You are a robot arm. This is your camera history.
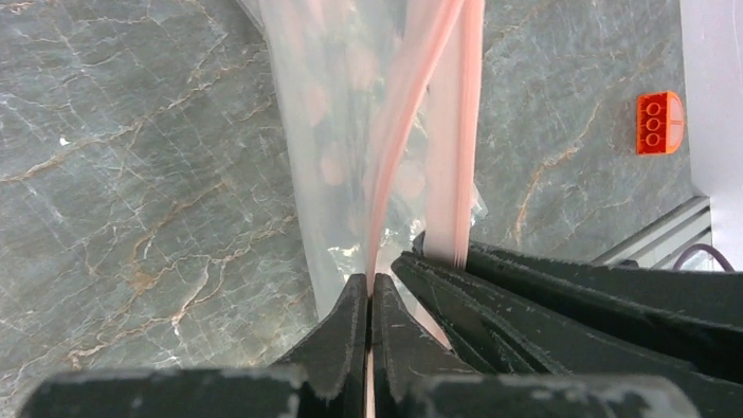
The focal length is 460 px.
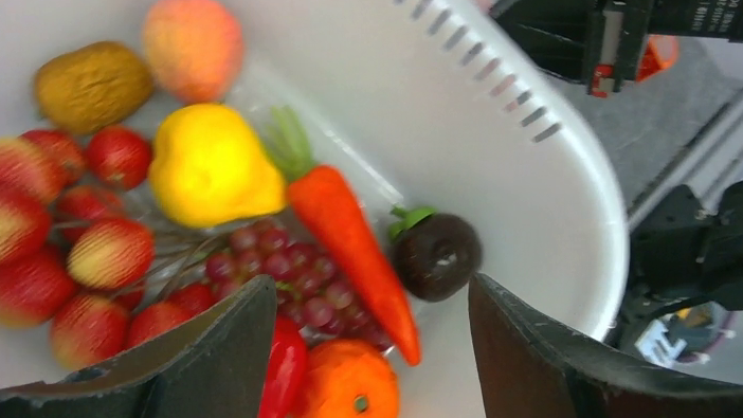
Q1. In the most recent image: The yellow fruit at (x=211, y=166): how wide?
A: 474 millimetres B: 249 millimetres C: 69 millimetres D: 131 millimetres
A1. C

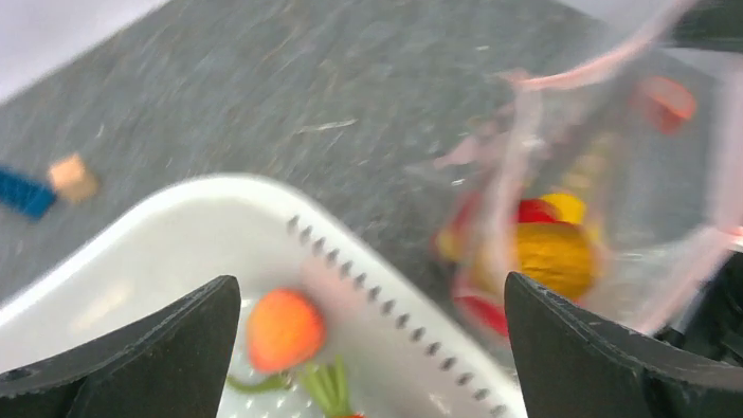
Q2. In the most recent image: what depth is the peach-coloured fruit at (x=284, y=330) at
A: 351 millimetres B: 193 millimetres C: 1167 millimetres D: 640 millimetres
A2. A

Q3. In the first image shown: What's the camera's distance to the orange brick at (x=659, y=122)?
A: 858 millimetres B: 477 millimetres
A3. B

